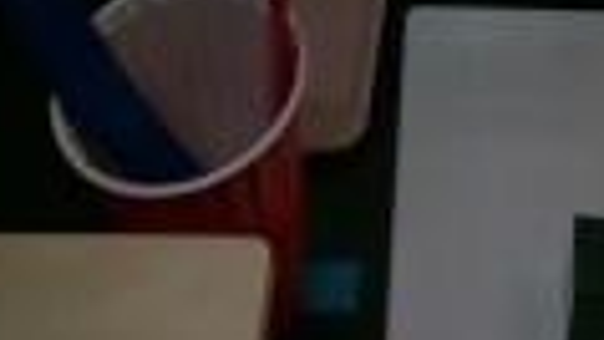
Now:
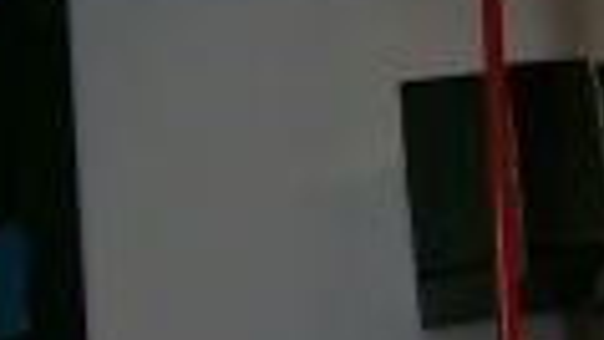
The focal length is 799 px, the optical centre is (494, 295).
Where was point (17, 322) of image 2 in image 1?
[351, 303]
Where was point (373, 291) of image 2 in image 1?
[540, 319]
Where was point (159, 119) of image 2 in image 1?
[433, 223]
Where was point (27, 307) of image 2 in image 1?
[357, 296]
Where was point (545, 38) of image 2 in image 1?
out of view
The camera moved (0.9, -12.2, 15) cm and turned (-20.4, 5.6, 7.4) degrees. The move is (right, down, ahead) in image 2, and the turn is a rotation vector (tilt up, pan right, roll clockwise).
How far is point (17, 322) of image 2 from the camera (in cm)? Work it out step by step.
Match in image 1: (351, 303)
Lens distortion: small, but non-square pixels can throw off triangulation
Depth ≈ 19.9 cm
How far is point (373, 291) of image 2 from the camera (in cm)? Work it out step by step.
Match in image 1: (540, 319)
Lens distortion: small
Without the rotation = (540, 319) rotated by (20.4, -5.6, -7.4) degrees = (445, 24)
Disparity in y = 24 − 291 = -267 px
Pixels from centre = 24 − 295 = -271 px
Depth = (focal length × move down − pixels from centre × move ahead) ÷ disparity = (799 × (-12.2) − (-271) × 15) ÷ (-267) = (-9747.8 − (-4065)) ÷ (-267) = -5682.8 ÷ (-267) = 21.3 cm
